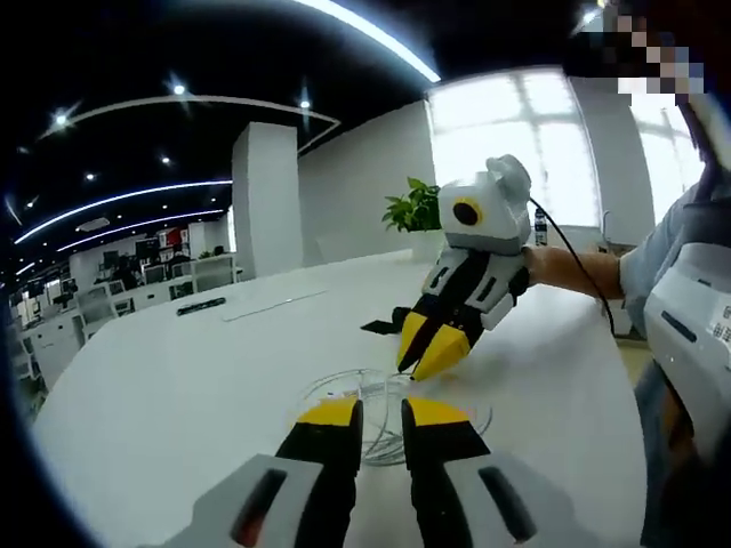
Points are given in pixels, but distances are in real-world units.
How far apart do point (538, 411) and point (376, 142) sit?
3.032 m

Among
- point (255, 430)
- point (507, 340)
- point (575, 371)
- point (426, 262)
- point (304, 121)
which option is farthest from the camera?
point (304, 121)

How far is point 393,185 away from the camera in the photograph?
8.279 feet

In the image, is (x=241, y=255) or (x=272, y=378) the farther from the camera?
(x=241, y=255)

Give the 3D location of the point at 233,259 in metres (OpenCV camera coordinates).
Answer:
(-1.234, -0.236, 1.810)

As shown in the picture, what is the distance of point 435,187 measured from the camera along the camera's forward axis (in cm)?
96.5

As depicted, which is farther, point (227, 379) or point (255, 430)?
point (227, 379)

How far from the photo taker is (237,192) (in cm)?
240.1

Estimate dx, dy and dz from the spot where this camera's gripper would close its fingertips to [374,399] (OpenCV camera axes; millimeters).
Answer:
(1, 34, 45)

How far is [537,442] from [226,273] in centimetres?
217.7

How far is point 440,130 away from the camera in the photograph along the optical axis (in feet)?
6.863

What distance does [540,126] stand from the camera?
1.447 metres

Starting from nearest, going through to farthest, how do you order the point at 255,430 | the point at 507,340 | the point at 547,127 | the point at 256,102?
the point at 255,430, the point at 507,340, the point at 547,127, the point at 256,102

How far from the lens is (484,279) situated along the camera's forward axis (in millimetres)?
186

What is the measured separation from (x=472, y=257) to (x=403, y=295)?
0.893 feet

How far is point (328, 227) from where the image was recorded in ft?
10.726

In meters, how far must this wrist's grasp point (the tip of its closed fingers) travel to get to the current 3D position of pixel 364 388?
0.066

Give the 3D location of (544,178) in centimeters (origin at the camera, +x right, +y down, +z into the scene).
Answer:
(148.3, -96.0, 159.3)

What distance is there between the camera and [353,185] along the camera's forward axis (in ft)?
9.413

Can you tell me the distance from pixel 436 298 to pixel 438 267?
40 mm

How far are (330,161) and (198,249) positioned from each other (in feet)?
11.300

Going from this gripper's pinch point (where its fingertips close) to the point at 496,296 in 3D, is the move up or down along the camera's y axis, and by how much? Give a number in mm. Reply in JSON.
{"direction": "up", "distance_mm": 43}

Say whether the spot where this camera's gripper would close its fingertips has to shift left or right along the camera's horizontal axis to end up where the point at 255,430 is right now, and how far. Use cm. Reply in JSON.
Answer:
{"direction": "left", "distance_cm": 8.0}

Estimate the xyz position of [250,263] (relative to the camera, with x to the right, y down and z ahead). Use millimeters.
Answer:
(-1368, -261, 2361)

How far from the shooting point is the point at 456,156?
6.797 ft

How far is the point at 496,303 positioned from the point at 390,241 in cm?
258.6
